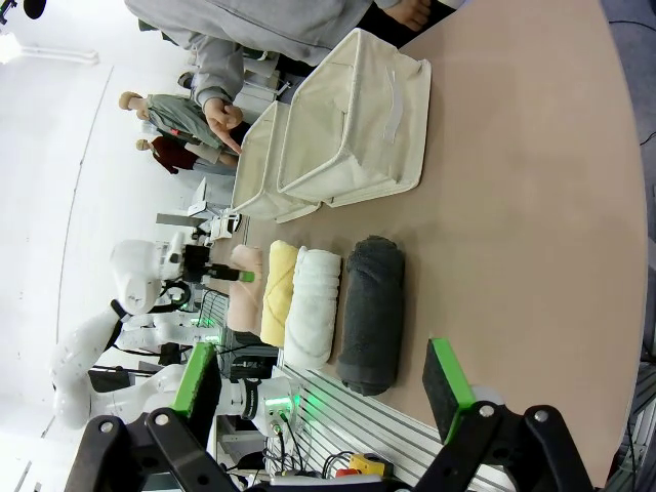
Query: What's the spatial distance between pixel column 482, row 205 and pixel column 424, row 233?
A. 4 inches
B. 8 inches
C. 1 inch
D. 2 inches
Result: A. 4 inches
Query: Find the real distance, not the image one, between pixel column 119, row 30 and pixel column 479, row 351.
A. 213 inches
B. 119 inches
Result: A. 213 inches
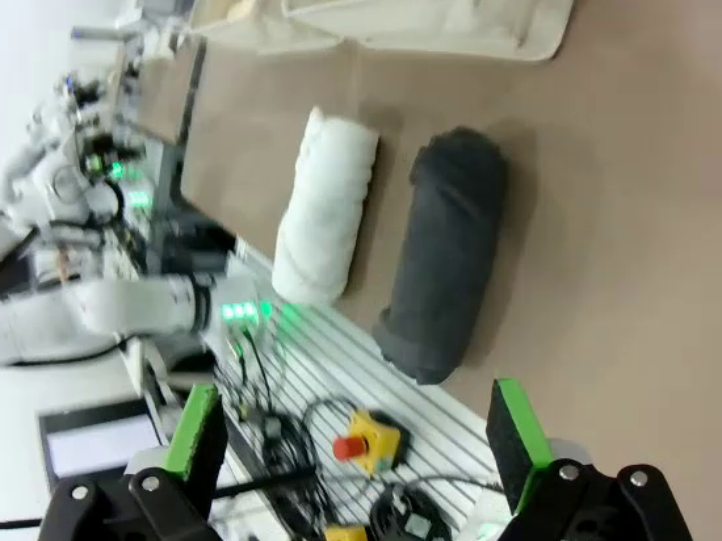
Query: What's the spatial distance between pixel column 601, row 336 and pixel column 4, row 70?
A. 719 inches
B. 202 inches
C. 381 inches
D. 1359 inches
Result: B. 202 inches
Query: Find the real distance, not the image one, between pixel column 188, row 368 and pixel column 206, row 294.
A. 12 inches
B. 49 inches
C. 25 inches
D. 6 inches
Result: B. 49 inches
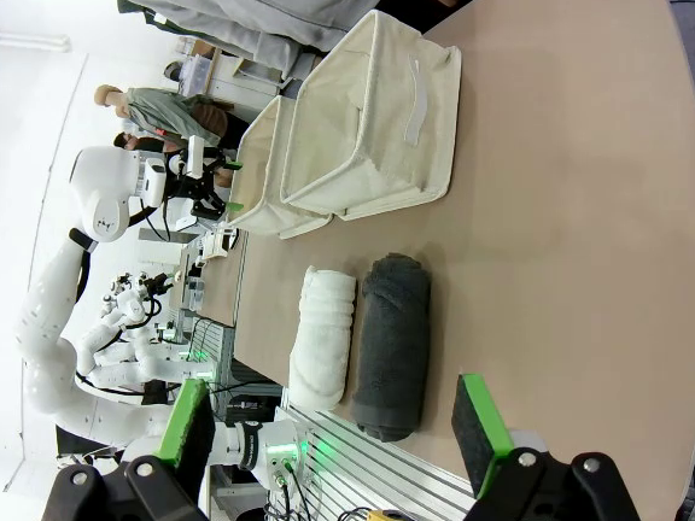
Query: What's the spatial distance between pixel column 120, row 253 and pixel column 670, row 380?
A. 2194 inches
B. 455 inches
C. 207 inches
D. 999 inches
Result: C. 207 inches
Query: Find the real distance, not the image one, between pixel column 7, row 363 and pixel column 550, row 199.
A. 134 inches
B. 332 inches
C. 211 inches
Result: C. 211 inches
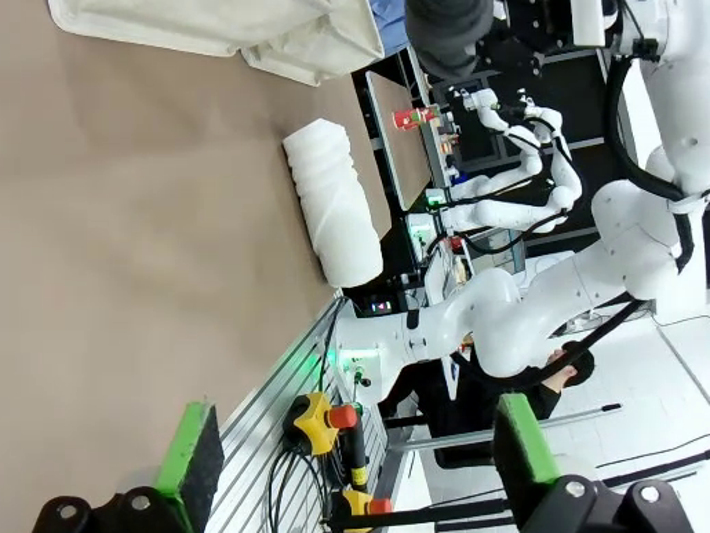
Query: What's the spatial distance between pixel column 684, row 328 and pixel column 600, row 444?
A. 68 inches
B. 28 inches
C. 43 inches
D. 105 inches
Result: A. 68 inches
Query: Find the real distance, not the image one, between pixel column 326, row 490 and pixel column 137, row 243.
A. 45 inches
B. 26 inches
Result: B. 26 inches
